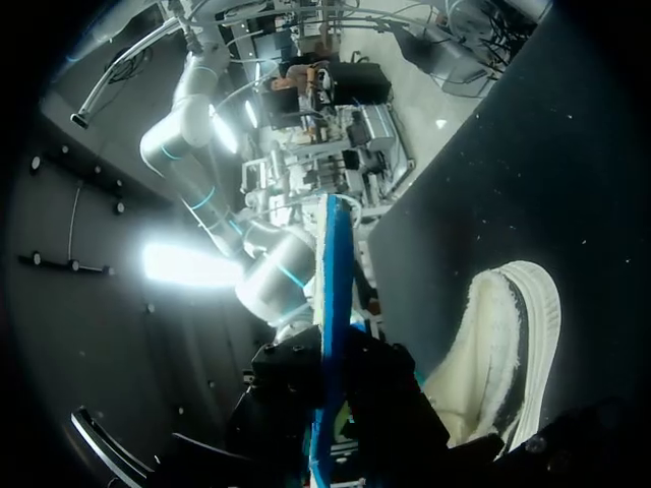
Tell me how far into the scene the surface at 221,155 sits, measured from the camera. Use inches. 177.2 in
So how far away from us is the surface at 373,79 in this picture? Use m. 1.519 m
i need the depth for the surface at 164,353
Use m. 2.001 m
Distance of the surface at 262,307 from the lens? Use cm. 34.1 cm
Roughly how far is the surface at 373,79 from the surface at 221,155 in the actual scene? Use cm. 442.3 cm
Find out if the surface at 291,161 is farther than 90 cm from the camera yes
